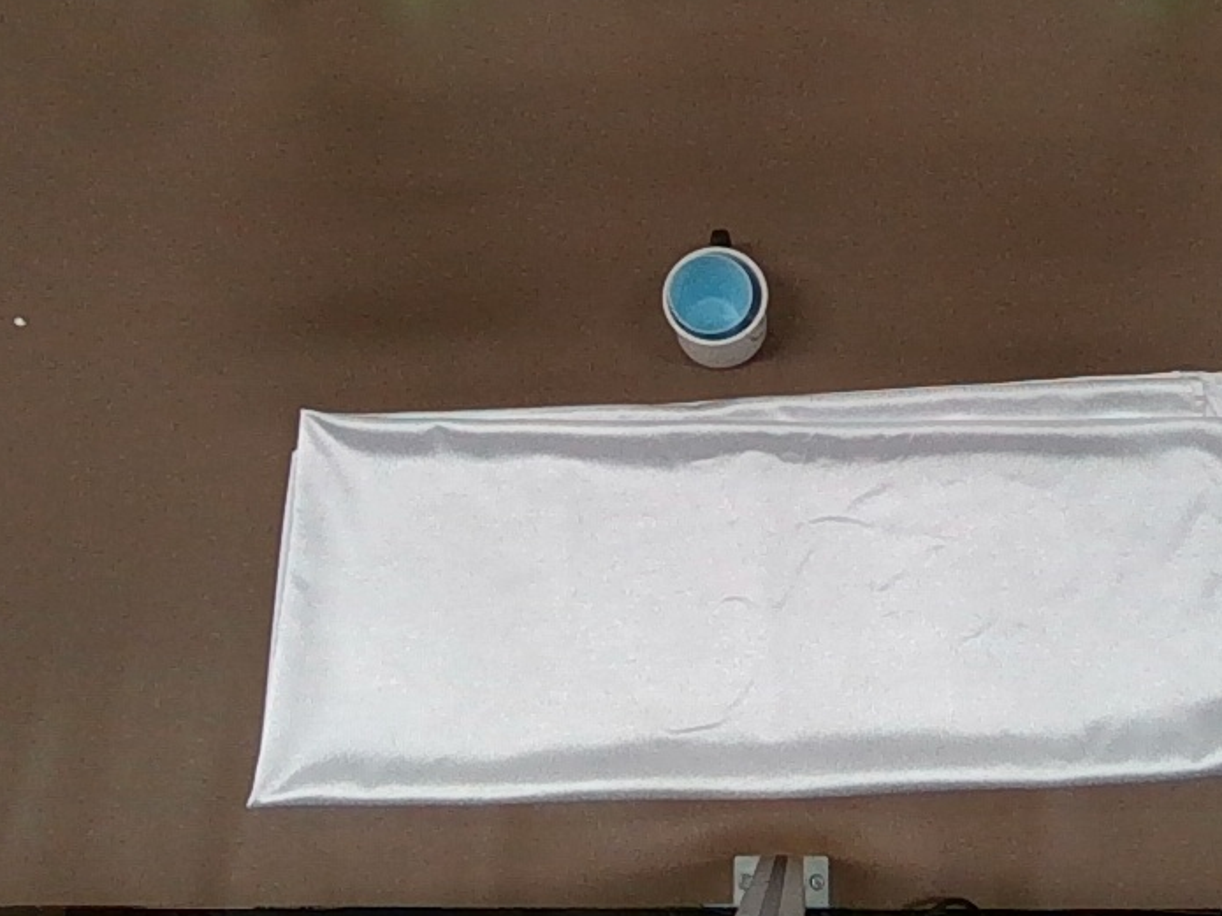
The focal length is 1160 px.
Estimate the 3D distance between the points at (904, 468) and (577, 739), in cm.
37.3
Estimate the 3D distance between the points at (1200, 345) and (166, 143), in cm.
106.5
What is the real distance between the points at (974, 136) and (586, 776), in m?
0.714
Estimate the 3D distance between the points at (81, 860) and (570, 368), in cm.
58.0
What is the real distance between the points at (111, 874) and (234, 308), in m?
0.509
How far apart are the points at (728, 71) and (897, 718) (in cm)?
66.7
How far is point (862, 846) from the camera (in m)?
0.957
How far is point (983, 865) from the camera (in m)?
0.957
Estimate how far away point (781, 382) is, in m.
1.101
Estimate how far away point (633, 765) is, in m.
0.973
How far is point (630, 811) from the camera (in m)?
0.975
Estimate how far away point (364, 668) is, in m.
1.019
